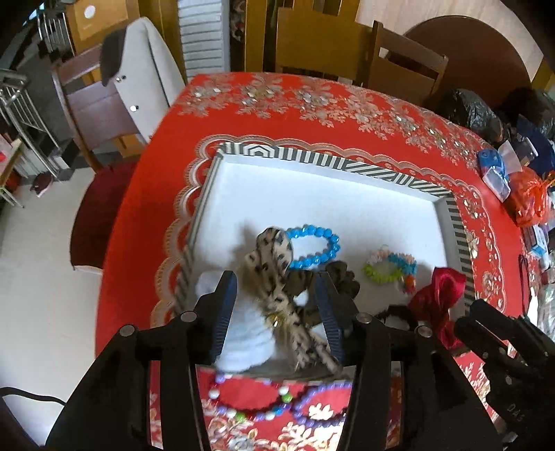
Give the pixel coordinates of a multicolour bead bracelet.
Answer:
(390, 265)

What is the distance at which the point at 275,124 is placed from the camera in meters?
0.300

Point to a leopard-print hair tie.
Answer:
(273,273)

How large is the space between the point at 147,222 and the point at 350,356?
237mm

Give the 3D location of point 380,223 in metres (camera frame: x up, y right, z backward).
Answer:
(0.004, 0.126, -0.236)

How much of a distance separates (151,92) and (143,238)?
1.851 ft

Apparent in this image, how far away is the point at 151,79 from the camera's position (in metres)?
0.454

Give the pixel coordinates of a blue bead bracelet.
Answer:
[314,248]

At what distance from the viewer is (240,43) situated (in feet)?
2.402

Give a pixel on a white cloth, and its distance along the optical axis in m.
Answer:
[246, 333], 0.143 m

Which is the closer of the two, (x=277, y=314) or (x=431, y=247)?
(x=277, y=314)

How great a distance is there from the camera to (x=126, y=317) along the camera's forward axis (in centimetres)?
16.8

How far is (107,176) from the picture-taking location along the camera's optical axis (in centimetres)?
61.2

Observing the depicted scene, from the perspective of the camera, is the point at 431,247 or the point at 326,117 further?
the point at 326,117

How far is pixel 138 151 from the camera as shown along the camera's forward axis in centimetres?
100.7

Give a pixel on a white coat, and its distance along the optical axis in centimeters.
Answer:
(138,80), 43.8 centimeters

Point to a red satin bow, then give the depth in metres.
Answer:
(438,288), 0.180 metres

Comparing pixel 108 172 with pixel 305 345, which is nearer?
pixel 305 345

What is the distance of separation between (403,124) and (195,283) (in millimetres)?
471

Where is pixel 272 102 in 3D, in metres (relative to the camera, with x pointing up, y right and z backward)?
(0.216, -0.004, -0.328)

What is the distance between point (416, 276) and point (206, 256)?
0.238 meters

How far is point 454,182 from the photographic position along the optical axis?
0.300 metres

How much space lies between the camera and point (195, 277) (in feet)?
0.618
